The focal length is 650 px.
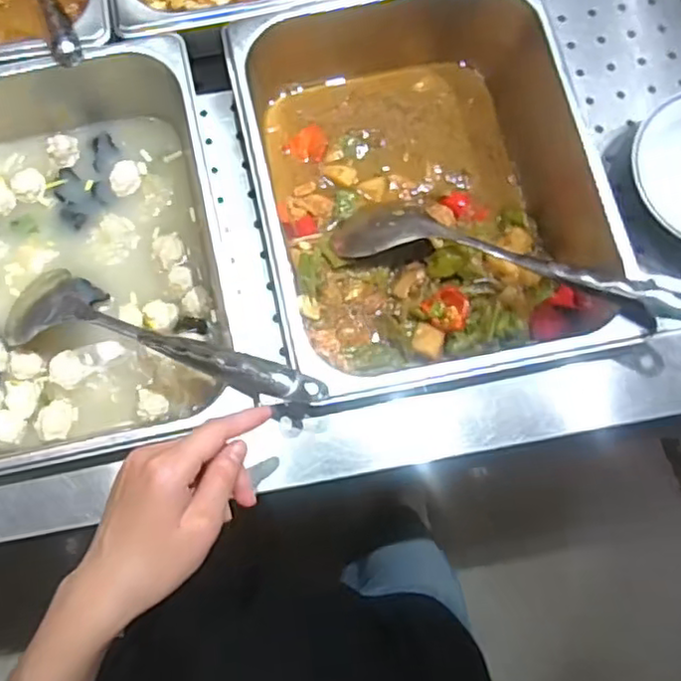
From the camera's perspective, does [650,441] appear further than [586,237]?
Yes

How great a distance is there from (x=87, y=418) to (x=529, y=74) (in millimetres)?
467

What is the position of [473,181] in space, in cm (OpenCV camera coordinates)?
(11.5, -14.7, 60.8)

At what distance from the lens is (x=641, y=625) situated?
4.647 ft

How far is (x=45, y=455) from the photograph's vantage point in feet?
1.435

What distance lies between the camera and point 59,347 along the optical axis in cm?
51.8

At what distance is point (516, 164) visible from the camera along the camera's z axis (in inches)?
23.94

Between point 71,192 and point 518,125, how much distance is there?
1.324 feet

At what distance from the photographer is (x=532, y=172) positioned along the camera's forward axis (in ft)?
1.944

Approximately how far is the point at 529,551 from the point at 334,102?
107.4 centimetres

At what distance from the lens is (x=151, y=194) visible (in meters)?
0.561

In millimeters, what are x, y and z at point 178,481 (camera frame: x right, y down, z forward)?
(-85, 71, 327)

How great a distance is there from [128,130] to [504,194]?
0.345 metres

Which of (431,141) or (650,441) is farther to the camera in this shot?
(650,441)

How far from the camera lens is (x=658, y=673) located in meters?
1.404

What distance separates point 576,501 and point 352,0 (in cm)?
116.8

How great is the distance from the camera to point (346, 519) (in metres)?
1.066

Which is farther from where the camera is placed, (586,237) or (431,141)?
(431,141)

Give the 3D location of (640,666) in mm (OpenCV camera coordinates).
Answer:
(564, 626, 1398)

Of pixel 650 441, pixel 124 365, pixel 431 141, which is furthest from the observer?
pixel 650 441

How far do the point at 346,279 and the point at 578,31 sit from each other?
1.141 feet

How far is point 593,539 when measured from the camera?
1.425m

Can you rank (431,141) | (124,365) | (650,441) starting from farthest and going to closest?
(650,441)
(431,141)
(124,365)
